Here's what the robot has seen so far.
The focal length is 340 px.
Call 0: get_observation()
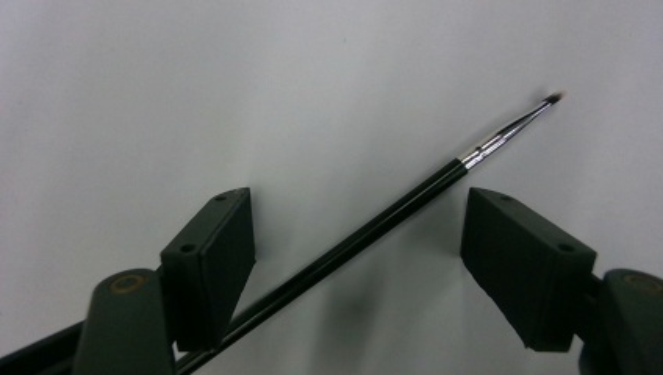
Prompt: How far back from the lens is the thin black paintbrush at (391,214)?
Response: approximately 10.6 cm

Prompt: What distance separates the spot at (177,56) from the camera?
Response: approximately 10.6 cm

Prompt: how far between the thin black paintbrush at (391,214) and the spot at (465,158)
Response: approximately 2.9 cm

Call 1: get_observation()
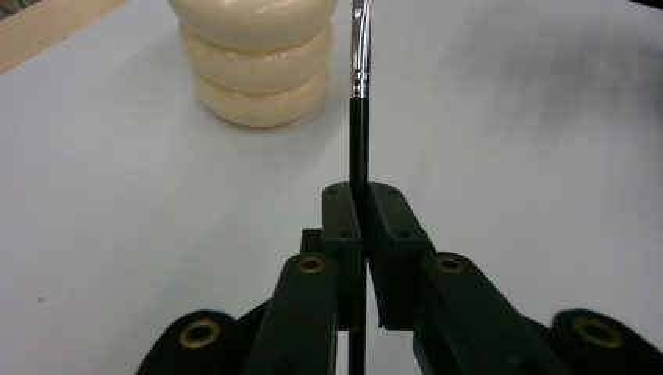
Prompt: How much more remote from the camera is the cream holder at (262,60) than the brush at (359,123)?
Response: approximately 11.2 cm

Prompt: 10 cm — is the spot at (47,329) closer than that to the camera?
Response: no

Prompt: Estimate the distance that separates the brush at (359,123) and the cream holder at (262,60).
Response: approximately 13.6 cm

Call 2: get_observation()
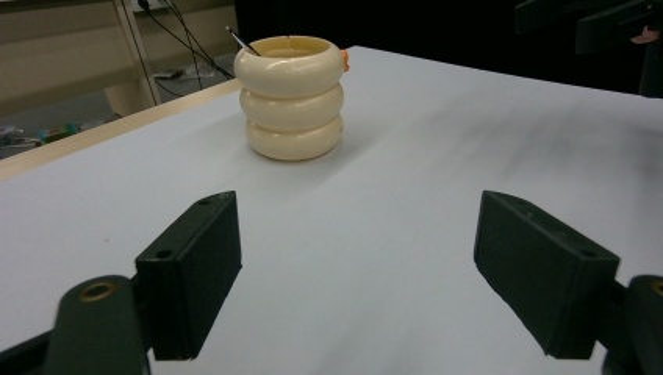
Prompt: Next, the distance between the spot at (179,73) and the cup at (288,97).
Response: approximately 211.9 cm

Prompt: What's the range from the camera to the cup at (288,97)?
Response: approximately 29.6 cm

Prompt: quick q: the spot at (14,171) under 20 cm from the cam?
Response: no

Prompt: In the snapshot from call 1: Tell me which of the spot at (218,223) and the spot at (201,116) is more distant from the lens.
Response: the spot at (201,116)

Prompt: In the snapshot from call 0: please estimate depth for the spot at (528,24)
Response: approximately 10.4 cm

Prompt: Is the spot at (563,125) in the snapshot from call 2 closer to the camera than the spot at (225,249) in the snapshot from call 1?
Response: no

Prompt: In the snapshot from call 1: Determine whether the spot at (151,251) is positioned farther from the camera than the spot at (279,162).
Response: no

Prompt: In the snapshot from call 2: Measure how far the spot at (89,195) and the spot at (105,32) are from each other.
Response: approximately 128.7 cm

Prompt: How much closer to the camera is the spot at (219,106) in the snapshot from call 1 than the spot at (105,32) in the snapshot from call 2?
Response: 102.1 cm

